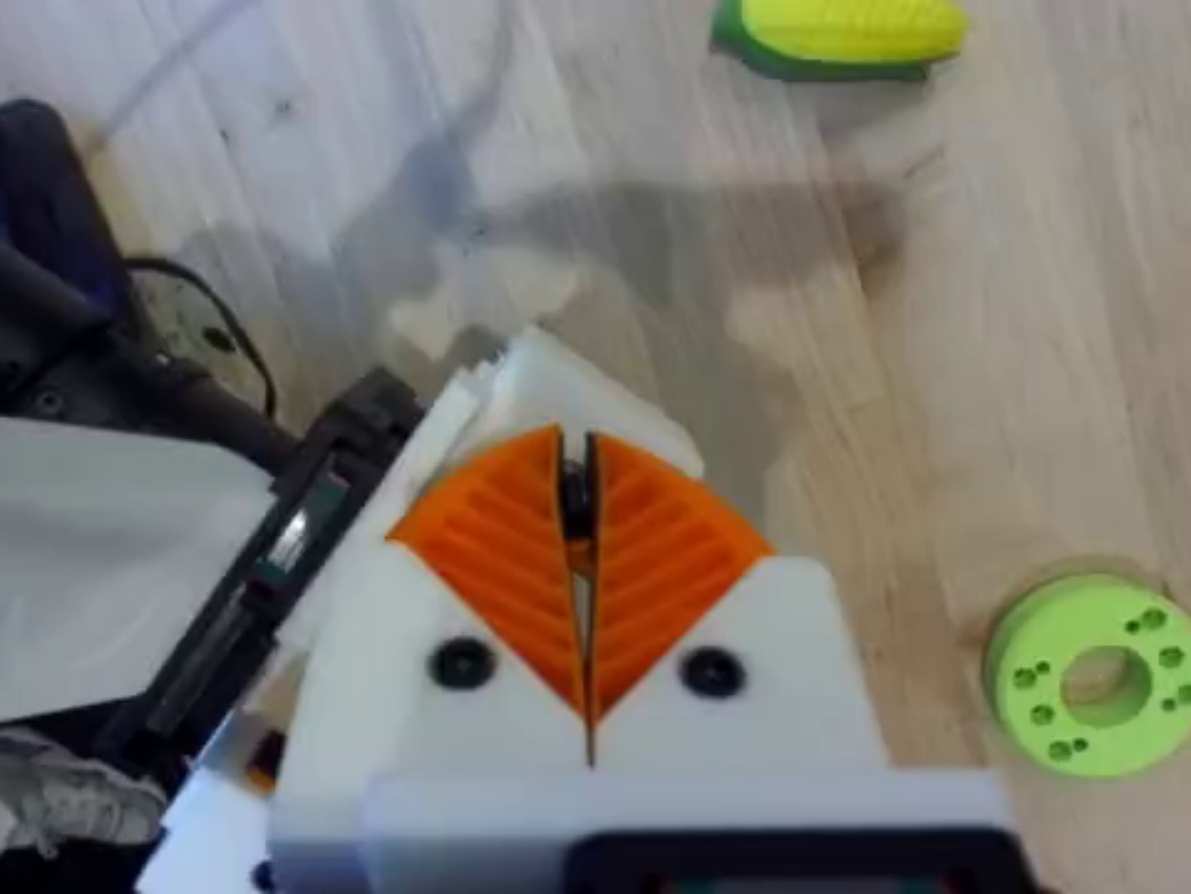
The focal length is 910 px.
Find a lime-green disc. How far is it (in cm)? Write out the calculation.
Position in the image: (1090, 612)
Opposite edges: (1096, 574), (1096, 776)
Size in the image = 776 - 574 = 202 px
Real size ≈ 8.9 cm
Distance from the camera = focal length · real size / size in the image = 910 · 8.9 / 202 = 40.1 cm
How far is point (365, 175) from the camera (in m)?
0.37
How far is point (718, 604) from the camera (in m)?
0.14
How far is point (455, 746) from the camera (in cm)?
11.2
